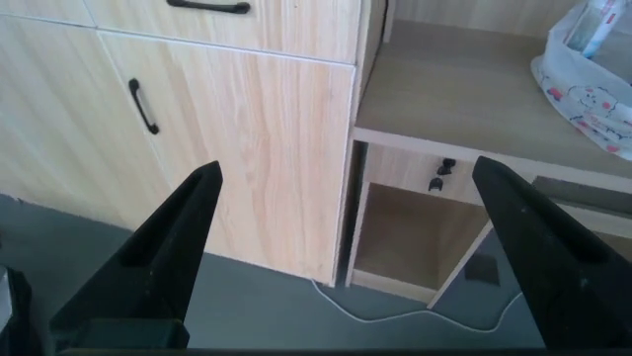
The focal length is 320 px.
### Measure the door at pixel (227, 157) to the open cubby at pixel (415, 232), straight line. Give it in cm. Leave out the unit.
66.6

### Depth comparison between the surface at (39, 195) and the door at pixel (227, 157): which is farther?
surface at (39, 195)

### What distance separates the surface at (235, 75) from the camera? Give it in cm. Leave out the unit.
53.1

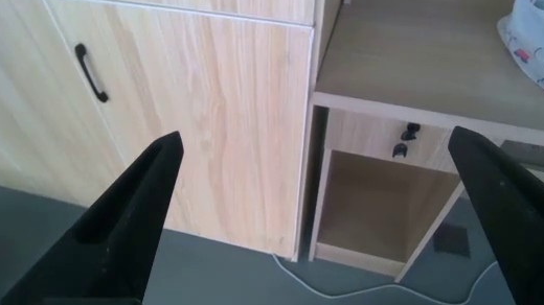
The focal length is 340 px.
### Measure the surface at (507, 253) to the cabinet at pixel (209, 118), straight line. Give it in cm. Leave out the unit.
60.5

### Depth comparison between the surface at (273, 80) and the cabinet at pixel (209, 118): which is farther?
cabinet at pixel (209, 118)

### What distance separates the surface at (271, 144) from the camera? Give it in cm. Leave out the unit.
66.9

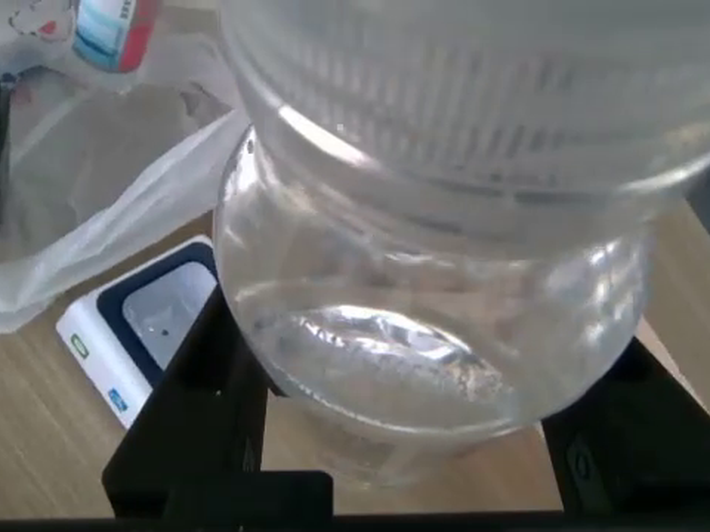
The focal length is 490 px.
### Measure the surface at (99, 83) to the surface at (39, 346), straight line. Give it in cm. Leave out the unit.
22.5

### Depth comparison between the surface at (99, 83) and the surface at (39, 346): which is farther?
surface at (99, 83)

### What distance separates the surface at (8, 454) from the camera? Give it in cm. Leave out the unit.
29.5

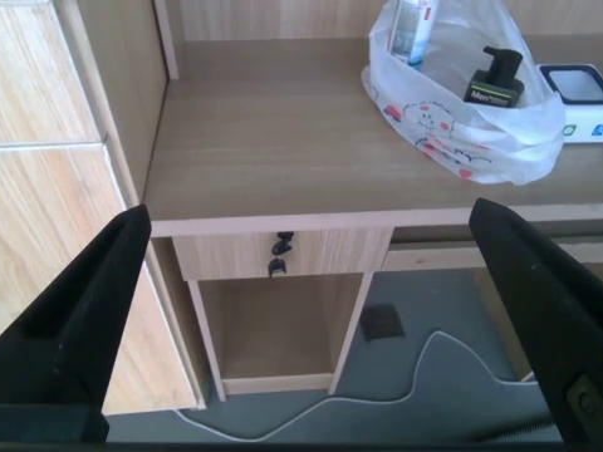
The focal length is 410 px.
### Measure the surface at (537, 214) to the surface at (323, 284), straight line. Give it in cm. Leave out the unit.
56.0

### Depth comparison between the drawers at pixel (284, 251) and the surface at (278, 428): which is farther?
surface at (278, 428)

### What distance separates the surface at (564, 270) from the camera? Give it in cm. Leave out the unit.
9.9

